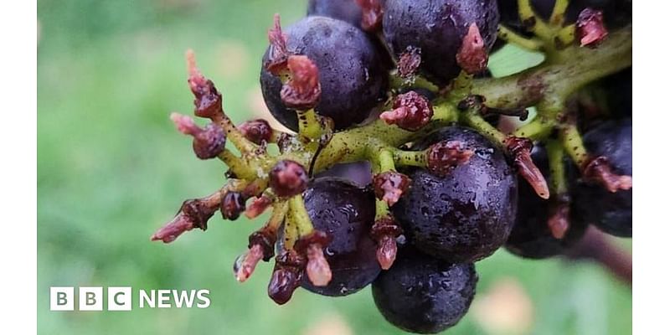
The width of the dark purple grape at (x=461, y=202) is 0.013m.
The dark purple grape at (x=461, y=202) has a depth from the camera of 0.128m.
